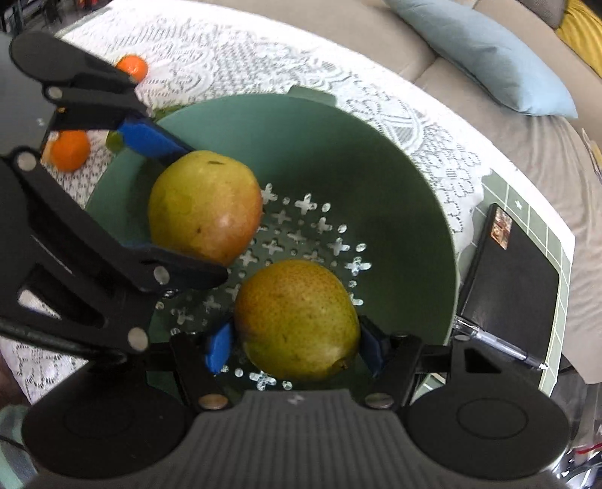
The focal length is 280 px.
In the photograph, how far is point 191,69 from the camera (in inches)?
11.21

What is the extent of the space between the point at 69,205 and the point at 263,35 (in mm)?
426

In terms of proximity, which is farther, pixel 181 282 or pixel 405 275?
pixel 405 275

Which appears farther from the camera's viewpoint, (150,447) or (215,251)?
(215,251)

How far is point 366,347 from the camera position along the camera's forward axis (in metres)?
0.112

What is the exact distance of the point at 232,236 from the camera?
0.131 m

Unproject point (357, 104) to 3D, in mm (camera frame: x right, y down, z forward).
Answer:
(71, -175, 293)

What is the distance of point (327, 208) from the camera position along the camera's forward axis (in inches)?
8.46

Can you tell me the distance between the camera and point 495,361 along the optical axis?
66 mm

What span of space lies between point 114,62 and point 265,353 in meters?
0.455

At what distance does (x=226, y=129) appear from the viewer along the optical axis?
0.168 meters

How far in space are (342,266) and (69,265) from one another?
0.583ft

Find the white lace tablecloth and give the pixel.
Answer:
(211, 49)

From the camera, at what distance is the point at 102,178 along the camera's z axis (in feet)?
0.396

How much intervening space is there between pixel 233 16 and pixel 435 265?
0.528m

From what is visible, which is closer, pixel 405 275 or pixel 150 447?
pixel 150 447

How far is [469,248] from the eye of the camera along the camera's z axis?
0.792 feet

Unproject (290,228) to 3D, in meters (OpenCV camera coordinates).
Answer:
(-0.005, -0.019, 0.217)
